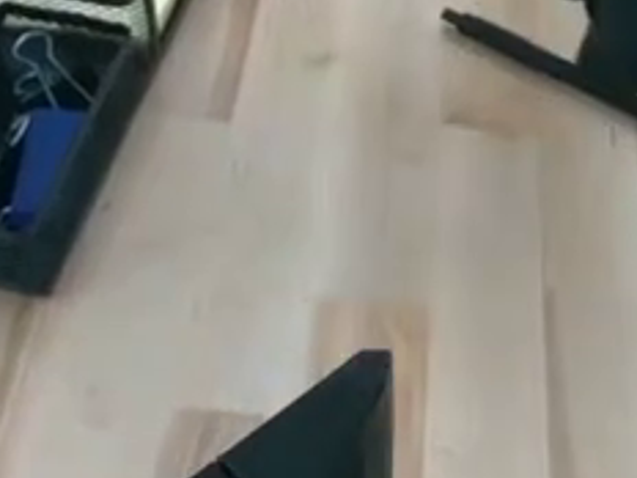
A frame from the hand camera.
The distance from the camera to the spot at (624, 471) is 323 millimeters.
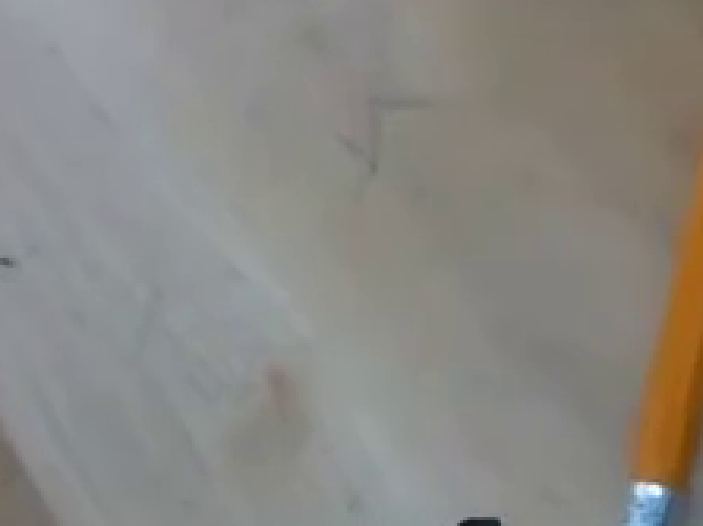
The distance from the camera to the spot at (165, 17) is 179 millimeters.
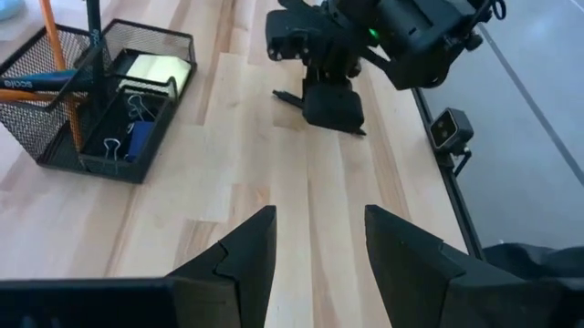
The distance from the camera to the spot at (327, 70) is 347 millimeters.
